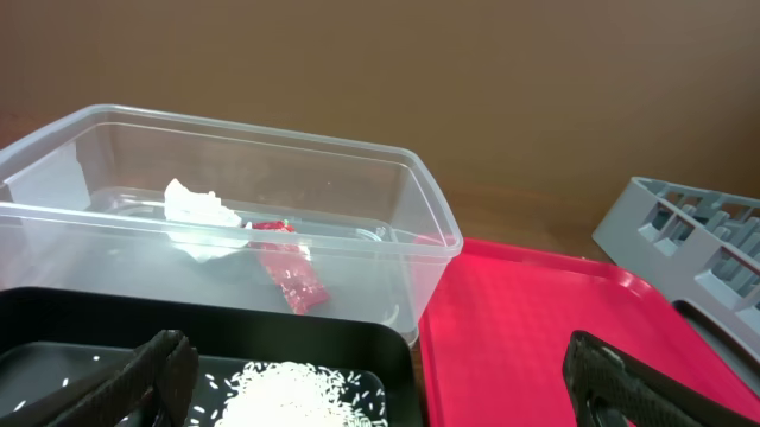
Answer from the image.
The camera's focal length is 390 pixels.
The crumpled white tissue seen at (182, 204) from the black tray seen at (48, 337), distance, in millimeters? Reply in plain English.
approx 127 mm
